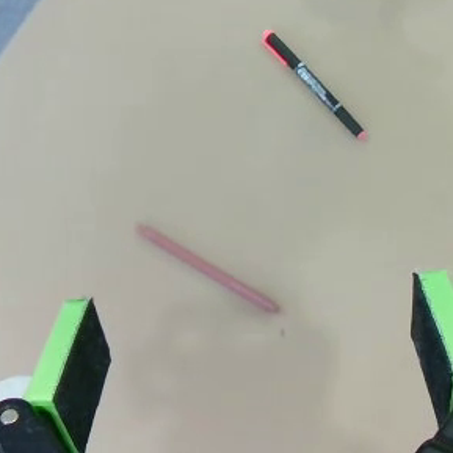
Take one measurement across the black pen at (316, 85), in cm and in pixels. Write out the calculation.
Physical size ≈ 13.6 cm
Edge pixels: (264, 33), (366, 135)
Size in pixels = √((366 - 264)² + (135 - 33)²) = 144 px
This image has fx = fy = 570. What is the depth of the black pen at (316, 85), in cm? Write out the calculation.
Depth = focal length × physical size / size in pixels = 570 × 13.6 / 144 = 53.8 cm
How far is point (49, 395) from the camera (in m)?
0.10
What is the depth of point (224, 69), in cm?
53.4
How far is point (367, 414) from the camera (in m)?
0.44
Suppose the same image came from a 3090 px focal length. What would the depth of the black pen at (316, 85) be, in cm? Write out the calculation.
Depth = focal length × physical size / size in pixels = 3090 × 13.6 / 144 = 291.8 cm
